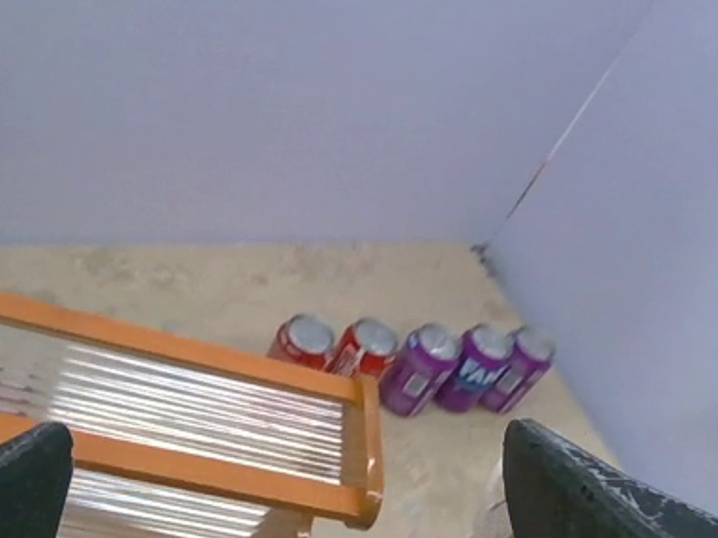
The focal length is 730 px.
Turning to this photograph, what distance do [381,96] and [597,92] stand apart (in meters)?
0.352

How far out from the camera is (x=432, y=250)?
1166mm

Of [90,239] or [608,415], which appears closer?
[90,239]

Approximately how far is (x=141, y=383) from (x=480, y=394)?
1.818 feet

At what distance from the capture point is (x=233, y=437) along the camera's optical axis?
0.426m

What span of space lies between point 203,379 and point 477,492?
0.502m

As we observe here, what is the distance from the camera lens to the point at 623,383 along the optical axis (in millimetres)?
1025

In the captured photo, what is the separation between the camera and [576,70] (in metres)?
1.044

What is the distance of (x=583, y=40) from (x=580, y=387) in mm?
488

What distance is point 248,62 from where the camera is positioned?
2.660 ft

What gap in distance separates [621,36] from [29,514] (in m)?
1.066

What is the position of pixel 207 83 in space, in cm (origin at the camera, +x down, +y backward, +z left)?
(-20.3, -80.7, 16.8)

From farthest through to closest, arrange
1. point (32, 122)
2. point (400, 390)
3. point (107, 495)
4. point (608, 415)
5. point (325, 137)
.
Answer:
point (608, 415)
point (325, 137)
point (400, 390)
point (32, 122)
point (107, 495)

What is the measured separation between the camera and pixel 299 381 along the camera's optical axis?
0.470 meters

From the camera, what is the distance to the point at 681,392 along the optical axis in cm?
95.1

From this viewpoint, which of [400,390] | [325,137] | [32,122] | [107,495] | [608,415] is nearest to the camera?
[107,495]

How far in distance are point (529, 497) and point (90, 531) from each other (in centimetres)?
43.0

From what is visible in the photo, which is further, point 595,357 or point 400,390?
point 595,357

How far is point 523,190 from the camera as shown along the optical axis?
3.903 feet

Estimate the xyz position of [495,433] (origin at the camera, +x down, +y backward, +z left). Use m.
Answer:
(0.212, -0.930, -0.174)

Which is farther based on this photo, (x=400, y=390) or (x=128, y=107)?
(x=400, y=390)

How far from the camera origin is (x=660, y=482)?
3.182 ft

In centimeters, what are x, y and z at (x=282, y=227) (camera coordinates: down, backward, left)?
(-5.6, -101.9, 10.8)
